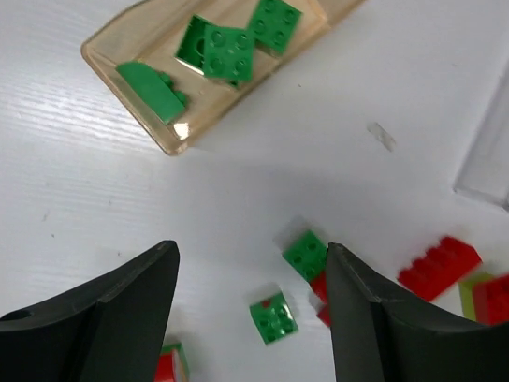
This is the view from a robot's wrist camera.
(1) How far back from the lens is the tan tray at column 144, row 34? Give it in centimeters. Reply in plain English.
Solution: From where the picture was taken, the tan tray at column 144, row 34 is about 26.6cm away.
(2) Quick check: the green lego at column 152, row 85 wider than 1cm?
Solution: yes
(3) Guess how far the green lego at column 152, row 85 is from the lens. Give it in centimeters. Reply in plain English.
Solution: The range from the camera to the green lego at column 152, row 85 is 24.4cm.
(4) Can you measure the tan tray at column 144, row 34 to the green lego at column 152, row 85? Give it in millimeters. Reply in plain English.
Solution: The vector from the tan tray at column 144, row 34 to the green lego at column 152, row 85 has a length of 52mm.
